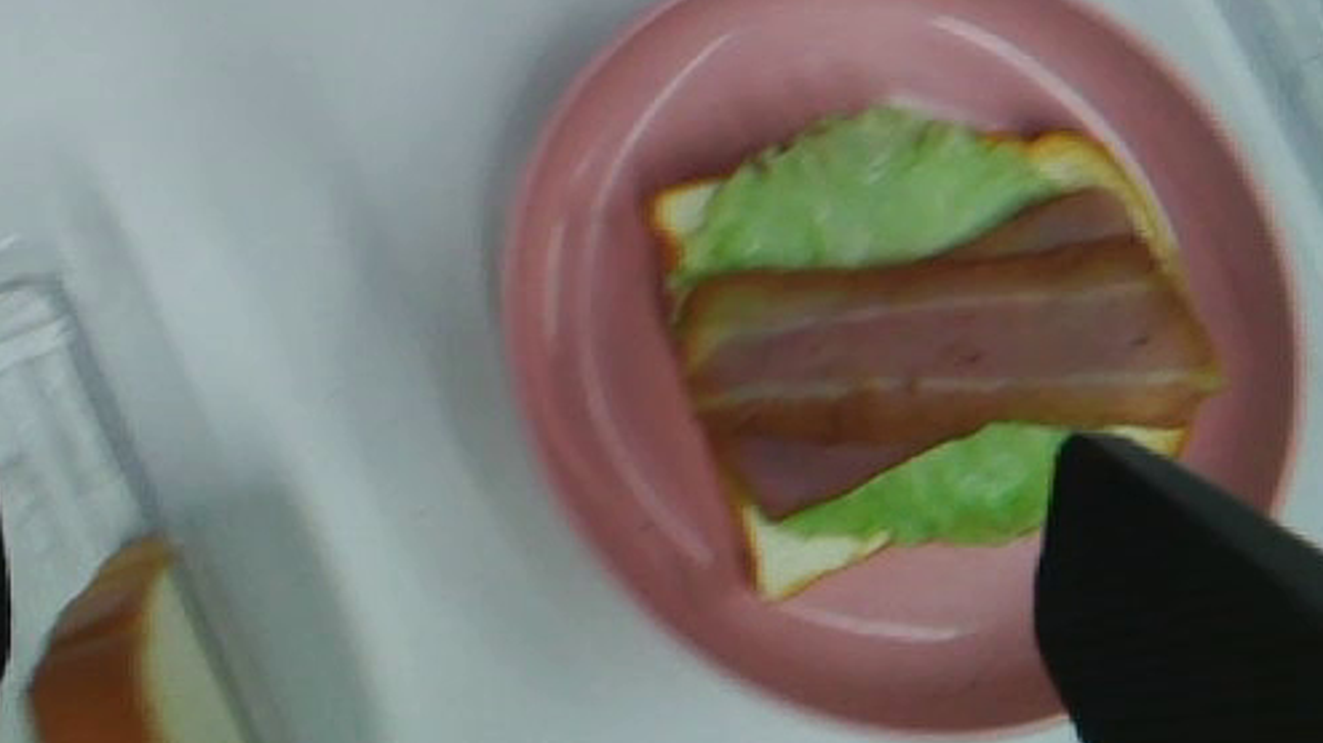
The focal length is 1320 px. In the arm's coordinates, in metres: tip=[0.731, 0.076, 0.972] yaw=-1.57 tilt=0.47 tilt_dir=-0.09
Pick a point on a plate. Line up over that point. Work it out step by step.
Plate: at (910, 637)
Spot straight below the gripper: (459, 398)
Offset right in the image: about 0.120 m
Offset up in the image: about -0.060 m
Image right, in the arm's axes = (cos(yaw), sin(yaw)) = (cos(-1.57), sin(-1.57)) = (0.001, -1.000)
Image up, in the arm's axes = (-sin(yaw), cos(yaw)) = (1.000, 0.001)
Move = offset right * image right + offset up * image up = 0.120 * (0.001, -1.000) + (-0.060) * (1.000, 0.001) = (-0.060, -0.120) m
Target = tip + move = (0.731, 0.076) + (-0.060, -0.120) = (0.671, -0.044) m
Length of the move = sqrt((-0.060)^2 + (-0.120)^2) = 0.134 m
Lined up before moving (within 0.02 m)? 0.134 >= 0.02, so no
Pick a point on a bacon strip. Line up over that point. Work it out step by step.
Bacon strip: at (1075, 335)
Spot straight below the gripper: (459, 398)
Offset right in the image: about 0.156 m
Offset up in the image: about 0.020 m
Image right, in the arm's axes = (cos(yaw), sin(yaw)) = (cos(-1.57), sin(-1.57)) = (0.001, -1.000)
Image up, in the arm's axes = (-sin(yaw), cos(yaw)) = (1.000, 0.001)
Move = offset right * image right + offset up * image up = 0.156 * (0.001, -1.000) + 0.020 * (1.000, 0.001) = (0.020, -0.156) m
Target = tip + move = (0.731, 0.076) + (0.020, -0.156) = (0.751, -0.080) m
Length of the move = sqrt(0.020^2 + (-0.156)^2) = 0.157 m
Lined up before moving (within 0.02 m)? 0.157 >= 0.02, so no
